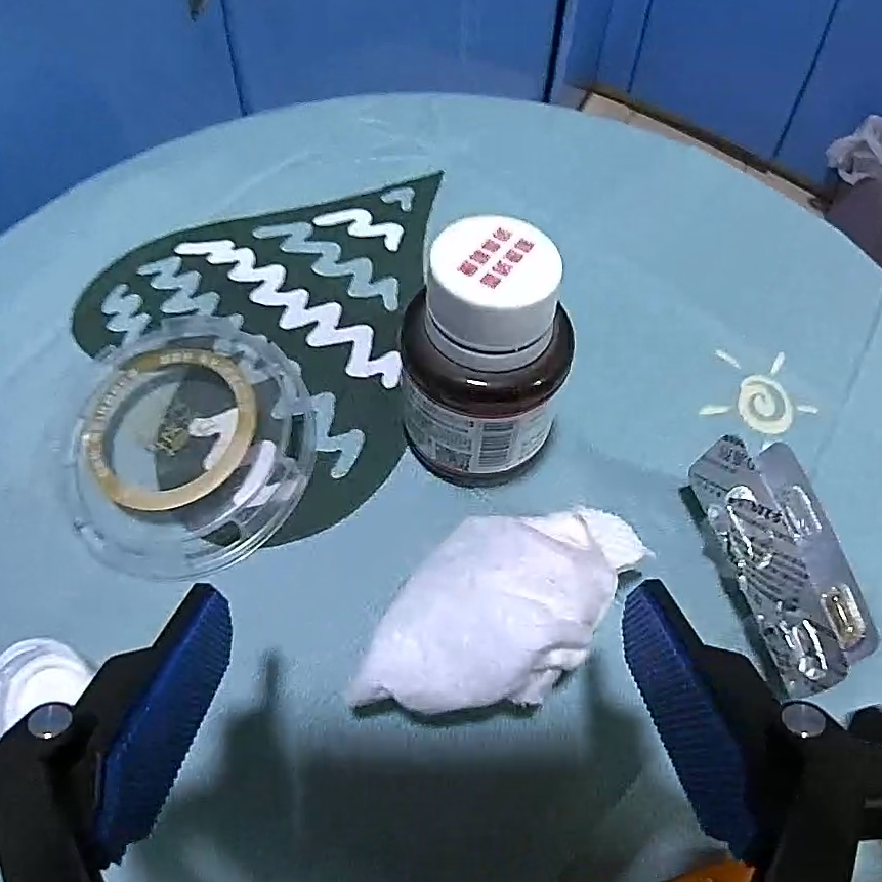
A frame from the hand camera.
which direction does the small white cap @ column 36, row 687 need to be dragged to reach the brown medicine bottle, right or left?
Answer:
Right.
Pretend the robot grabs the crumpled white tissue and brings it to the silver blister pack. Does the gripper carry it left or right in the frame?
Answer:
Right.
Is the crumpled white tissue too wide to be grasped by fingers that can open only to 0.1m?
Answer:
Nope.
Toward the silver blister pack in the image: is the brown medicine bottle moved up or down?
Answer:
Down.
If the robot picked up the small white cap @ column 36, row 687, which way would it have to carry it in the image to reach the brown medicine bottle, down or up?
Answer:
Up.
